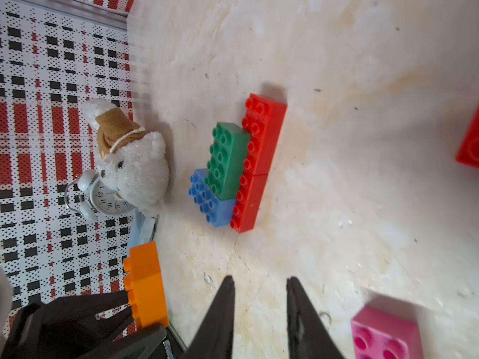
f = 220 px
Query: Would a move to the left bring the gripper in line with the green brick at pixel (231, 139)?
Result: yep
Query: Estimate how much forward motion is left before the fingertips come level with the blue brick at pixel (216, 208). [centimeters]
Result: 11.7 centimeters
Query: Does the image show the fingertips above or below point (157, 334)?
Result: above
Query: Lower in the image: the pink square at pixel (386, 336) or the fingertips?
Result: the pink square at pixel (386, 336)
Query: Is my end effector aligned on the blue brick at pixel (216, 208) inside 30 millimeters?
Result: nope
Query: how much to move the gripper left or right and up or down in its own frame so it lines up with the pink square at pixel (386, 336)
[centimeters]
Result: right by 7.2 centimeters / down by 4.7 centimeters
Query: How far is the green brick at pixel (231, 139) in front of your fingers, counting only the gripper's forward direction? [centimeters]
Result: 12.3 centimeters
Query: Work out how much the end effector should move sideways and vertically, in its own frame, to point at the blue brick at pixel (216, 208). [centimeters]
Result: left by 3.9 centimeters / down by 4.7 centimeters
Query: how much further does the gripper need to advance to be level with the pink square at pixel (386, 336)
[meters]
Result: 0.008 meters
